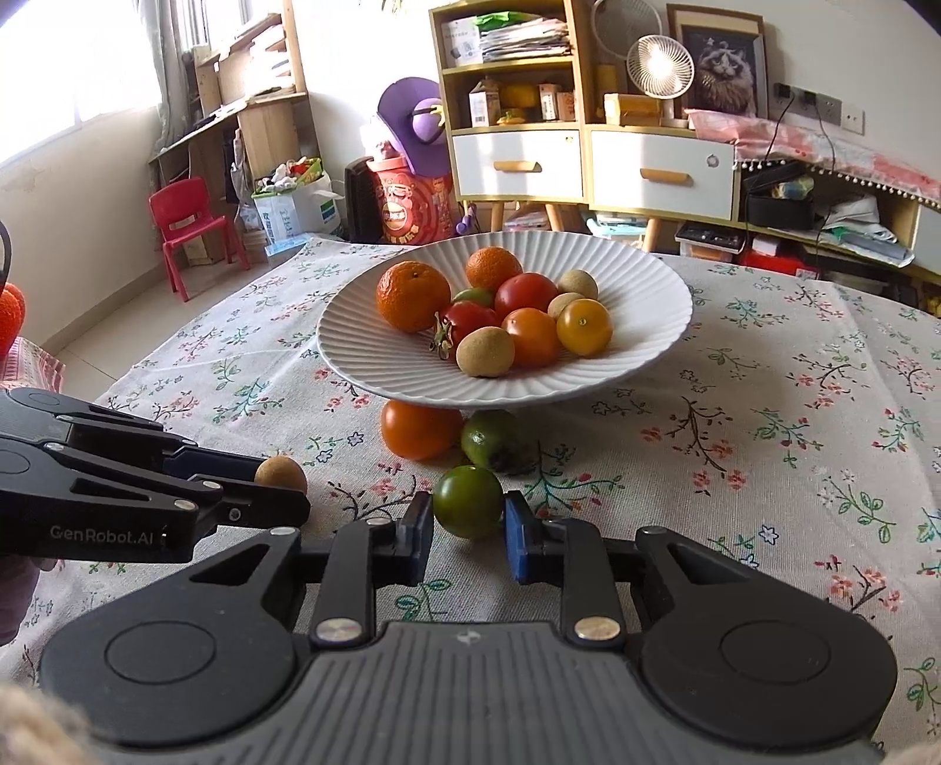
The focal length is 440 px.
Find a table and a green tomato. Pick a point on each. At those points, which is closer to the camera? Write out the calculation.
Table: at (765, 471), depth ≈ 15.9 cm
Green tomato: at (468, 501), depth ≈ 13.6 cm
Depths: 13.6 < 15.9
Answer: green tomato
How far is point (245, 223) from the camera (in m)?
1.625
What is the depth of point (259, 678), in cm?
4.2
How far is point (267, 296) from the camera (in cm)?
40.0
